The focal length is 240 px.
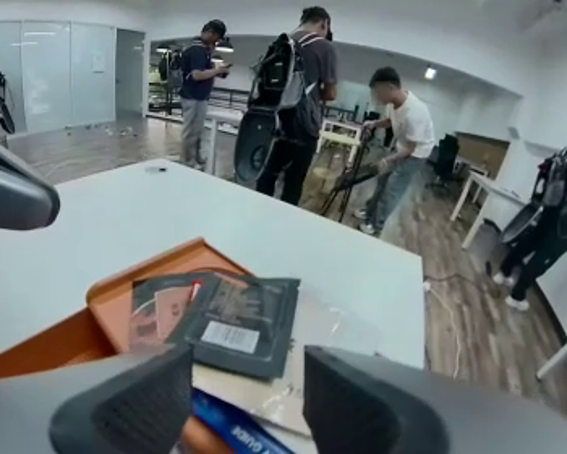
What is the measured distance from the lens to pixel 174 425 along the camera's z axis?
82mm

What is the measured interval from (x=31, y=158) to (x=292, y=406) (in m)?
4.226

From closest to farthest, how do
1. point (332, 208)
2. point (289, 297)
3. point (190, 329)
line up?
point (190, 329) → point (289, 297) → point (332, 208)

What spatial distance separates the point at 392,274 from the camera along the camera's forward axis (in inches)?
16.70

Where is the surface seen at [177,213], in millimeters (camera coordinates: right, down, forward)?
(-205, -27, 446)

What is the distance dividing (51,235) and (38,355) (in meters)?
0.260

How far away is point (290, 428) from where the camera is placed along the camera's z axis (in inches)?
4.32

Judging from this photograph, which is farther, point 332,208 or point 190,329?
point 332,208

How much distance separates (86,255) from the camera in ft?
0.946

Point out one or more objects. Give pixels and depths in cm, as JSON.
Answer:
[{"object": "blue packet", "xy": [251, 443], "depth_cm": 10.9}, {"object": "dark packet", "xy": [237, 323], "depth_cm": 16.1}]

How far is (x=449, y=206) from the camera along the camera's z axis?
364.8 cm

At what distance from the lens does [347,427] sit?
0.074 meters

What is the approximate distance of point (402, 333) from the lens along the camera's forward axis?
0.310 m

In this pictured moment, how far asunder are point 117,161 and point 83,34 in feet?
11.420

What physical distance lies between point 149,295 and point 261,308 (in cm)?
9.8

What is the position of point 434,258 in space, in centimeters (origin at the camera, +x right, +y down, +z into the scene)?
(140.8, 28.8, 212.5)

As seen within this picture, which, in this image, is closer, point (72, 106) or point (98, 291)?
point (98, 291)

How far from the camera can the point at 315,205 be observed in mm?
2547
